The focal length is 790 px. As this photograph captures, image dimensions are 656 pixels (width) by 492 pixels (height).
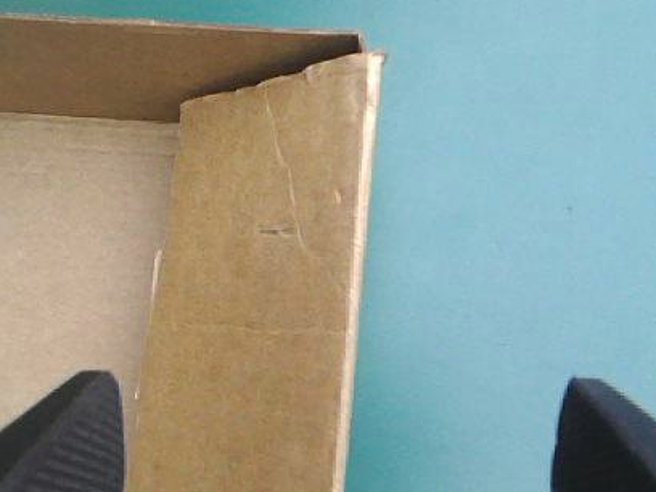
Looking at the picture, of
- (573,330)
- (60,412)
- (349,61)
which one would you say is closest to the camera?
(60,412)

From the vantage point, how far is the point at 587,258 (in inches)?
13.55

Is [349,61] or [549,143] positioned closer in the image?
[349,61]

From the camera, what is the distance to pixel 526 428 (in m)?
0.334

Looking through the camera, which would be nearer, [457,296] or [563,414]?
[563,414]

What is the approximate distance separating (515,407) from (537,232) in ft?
0.248

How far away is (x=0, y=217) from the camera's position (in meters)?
0.340

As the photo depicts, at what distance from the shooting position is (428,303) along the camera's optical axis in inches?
13.50

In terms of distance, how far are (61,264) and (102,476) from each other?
23.9 cm

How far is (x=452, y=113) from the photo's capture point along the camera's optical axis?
35.7 cm

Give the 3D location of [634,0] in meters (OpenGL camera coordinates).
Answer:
(0.140, 0.112, -0.363)

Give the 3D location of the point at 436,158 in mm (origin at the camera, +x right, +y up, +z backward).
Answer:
(49, 39, -353)

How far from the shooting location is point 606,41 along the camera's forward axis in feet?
1.181

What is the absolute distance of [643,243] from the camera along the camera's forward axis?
0.345 metres

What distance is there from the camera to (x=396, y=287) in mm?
344

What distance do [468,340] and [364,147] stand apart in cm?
13.3

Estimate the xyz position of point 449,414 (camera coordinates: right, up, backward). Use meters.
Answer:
(0.051, -0.070, -0.335)

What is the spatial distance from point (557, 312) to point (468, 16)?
14.0 cm

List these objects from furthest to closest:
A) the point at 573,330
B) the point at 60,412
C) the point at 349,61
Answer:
the point at 573,330, the point at 349,61, the point at 60,412

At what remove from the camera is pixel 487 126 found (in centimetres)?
35.5

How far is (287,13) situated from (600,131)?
0.499 feet

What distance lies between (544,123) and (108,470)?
0.935 feet
